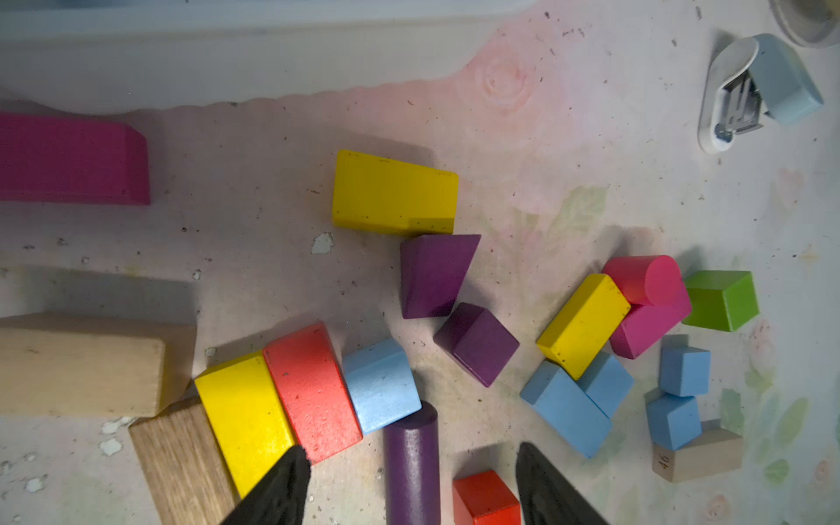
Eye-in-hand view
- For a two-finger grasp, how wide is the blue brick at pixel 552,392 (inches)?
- Somewhere near 1.1 inches.
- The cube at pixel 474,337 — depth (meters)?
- About 0.146 meters from the camera.
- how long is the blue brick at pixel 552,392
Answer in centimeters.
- around 6.3 centimeters
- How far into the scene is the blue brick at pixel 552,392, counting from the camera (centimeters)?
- Roughly 17.8 centimeters.
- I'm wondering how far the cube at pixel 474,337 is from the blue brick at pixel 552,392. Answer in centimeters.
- About 7.3 centimeters apart.
